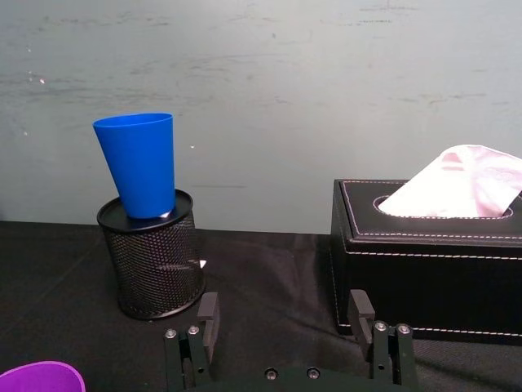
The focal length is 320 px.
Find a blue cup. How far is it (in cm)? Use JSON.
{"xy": [136, 142], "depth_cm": 24.4}
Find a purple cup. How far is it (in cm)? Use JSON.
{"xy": [50, 376], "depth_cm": 16.5}
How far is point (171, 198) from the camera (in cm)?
28.7
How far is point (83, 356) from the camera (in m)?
0.26
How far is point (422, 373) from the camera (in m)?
0.24
